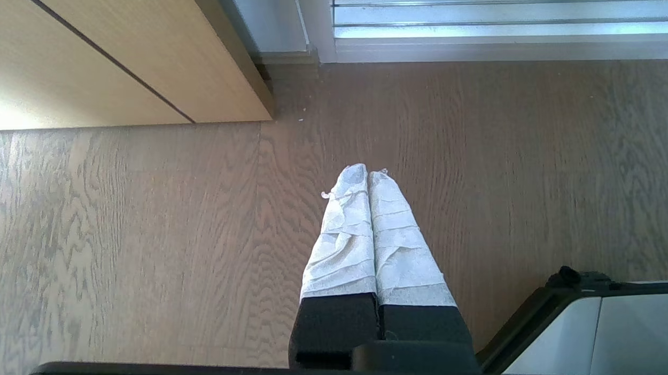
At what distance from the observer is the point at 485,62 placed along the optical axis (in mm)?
692

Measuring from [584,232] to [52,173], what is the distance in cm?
102.2

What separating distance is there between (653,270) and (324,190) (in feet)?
1.946

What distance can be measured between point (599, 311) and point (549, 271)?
0.269 m

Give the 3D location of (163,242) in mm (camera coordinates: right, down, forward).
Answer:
(-323, 105, 655)

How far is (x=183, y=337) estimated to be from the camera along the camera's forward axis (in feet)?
2.041

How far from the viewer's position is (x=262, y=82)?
598mm

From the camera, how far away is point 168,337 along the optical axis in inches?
24.57

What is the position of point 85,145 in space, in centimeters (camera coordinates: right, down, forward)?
(-50.2, -8.5, 69.8)

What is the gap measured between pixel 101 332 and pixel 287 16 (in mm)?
651

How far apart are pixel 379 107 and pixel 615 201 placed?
462 millimetres

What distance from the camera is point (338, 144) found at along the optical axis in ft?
2.220

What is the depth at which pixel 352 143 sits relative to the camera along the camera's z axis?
2.217 feet

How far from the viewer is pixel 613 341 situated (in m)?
0.367

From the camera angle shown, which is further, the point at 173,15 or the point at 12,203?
the point at 12,203

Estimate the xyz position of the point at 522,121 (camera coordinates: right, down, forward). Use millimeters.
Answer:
(358, -126, 666)

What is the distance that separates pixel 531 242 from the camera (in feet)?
2.049

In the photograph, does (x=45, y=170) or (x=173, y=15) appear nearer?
(x=173, y=15)

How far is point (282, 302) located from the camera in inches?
24.54

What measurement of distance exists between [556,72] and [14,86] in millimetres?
930

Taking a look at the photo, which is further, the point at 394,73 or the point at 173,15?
the point at 394,73
